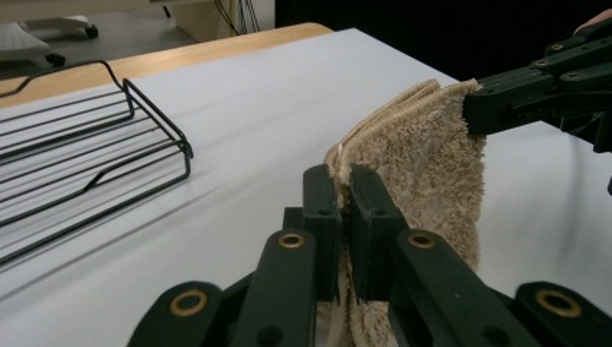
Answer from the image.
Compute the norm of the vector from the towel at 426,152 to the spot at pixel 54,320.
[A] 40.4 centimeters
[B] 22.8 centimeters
[B] 22.8 centimeters
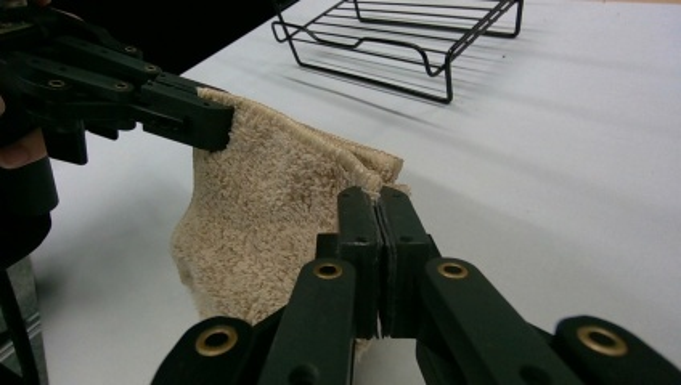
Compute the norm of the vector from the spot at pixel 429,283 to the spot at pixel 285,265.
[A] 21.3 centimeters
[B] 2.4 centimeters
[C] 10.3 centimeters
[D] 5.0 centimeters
[C] 10.3 centimeters
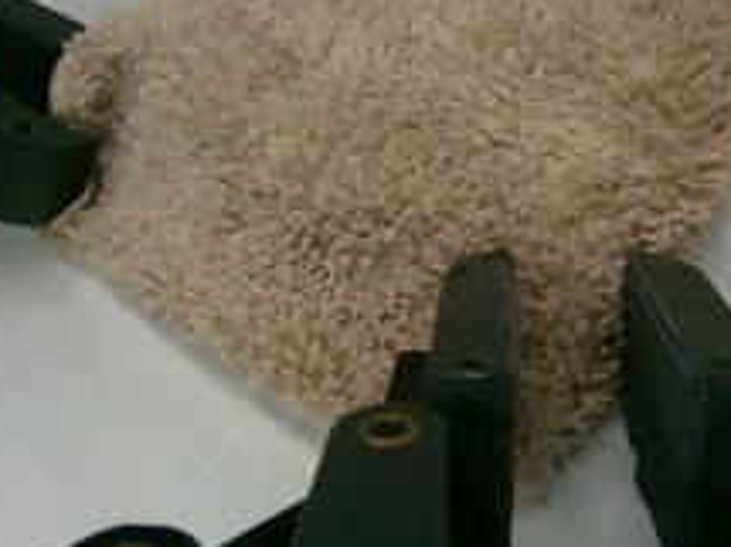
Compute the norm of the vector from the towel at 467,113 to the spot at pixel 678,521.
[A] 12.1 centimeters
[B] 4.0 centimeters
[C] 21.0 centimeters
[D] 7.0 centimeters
[D] 7.0 centimeters
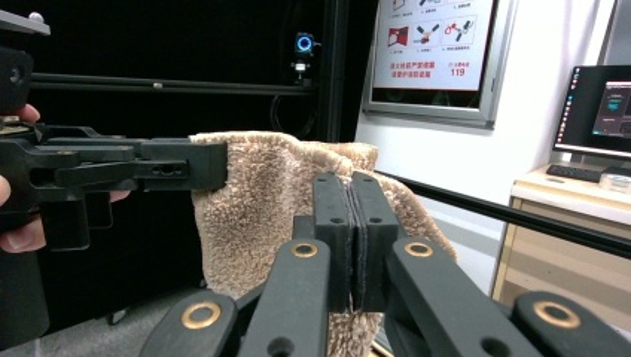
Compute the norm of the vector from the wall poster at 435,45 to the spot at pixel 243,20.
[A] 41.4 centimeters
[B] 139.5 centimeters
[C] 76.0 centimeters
[C] 76.0 centimeters
